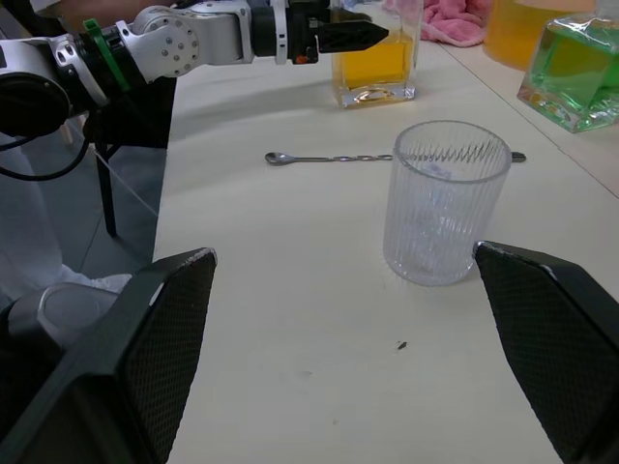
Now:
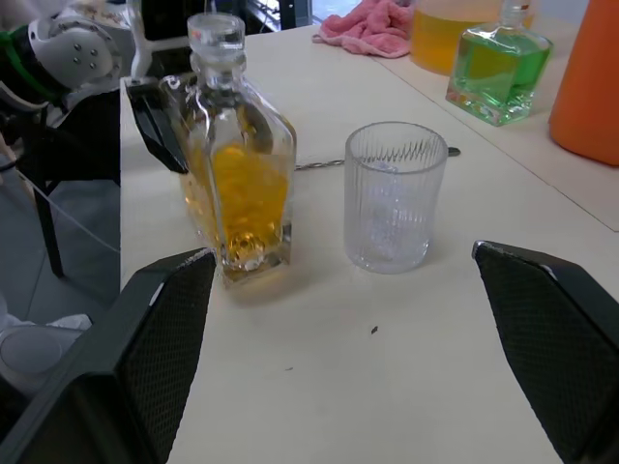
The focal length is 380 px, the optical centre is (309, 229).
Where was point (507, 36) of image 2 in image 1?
[601, 29]
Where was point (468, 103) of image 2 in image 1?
[542, 104]
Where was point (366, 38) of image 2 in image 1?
[436, 23]
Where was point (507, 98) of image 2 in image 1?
[591, 101]
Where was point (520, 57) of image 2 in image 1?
[615, 55]
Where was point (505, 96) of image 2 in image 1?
[589, 98]
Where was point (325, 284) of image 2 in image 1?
[356, 287]
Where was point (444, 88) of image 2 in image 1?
[517, 84]
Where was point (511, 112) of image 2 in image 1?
[592, 118]
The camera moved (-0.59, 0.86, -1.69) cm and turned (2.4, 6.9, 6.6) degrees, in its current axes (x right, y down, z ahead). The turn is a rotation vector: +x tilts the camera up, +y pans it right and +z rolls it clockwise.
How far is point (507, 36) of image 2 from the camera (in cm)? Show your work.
Match in image 1: (601, 29)
Lens distortion: too large to triangulate
Depth by eye ≈ 41.1 cm
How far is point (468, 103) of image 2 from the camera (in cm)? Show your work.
Match in image 1: (542, 104)
Lens distortion: small
Corrected for the turn = (542, 104) rotated by (-2.4, -6.9, -6.6) degrees = (467, 107)
Disparity in y = 107 - 103 = 4 px, too small to triangulate
Depth by eye ≈ 46.7 cm
